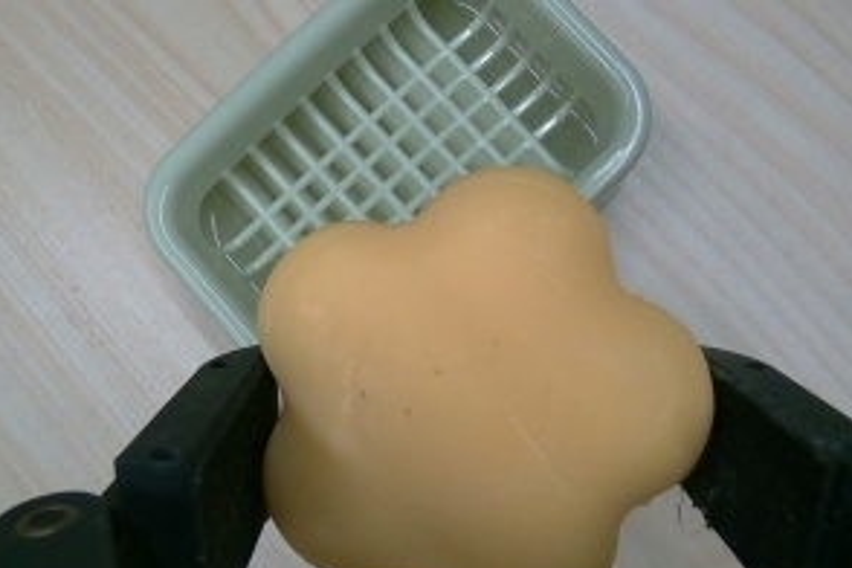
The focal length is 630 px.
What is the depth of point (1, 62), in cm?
20.3
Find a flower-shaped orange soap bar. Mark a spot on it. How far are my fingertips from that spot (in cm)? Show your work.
Where the fingertips would meet: at (471, 395), depth ~ 11.2 cm
Flower-shaped orange soap bar: at (497, 392), depth ~ 7.1 cm
Forward = object depth - fingertip depth = 7.1 - 11.2 = -4.1 cm
Right of the fingertips ~ 0.0 cm
Down from the fingertips ~ -0.3 cm
Total distance = sqrt(forward**2 + right**2 + down**2) = sqrt((-4.1)**2 + 0.0**2 + (-0.3)**2) = 4.1 cm
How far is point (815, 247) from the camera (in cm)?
18.3
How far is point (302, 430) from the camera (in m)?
0.076
